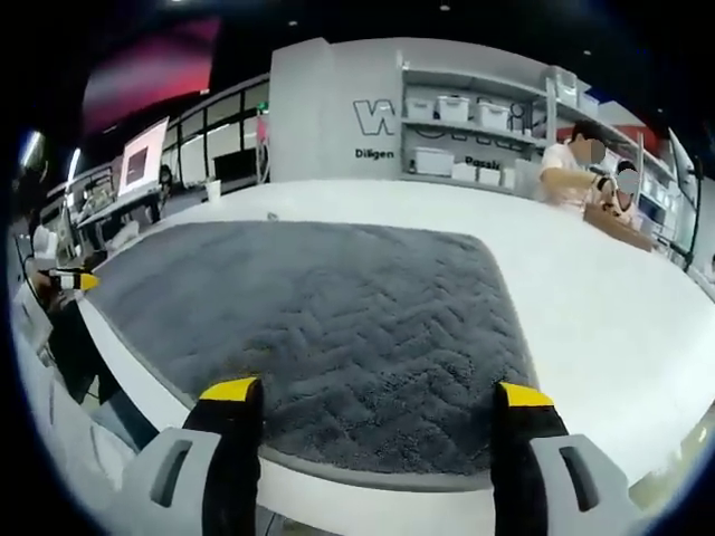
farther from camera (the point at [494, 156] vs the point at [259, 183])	The point at [259, 183]
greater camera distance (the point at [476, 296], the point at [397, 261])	The point at [397, 261]
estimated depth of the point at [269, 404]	0.10 m
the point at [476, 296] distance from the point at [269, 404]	0.18 m
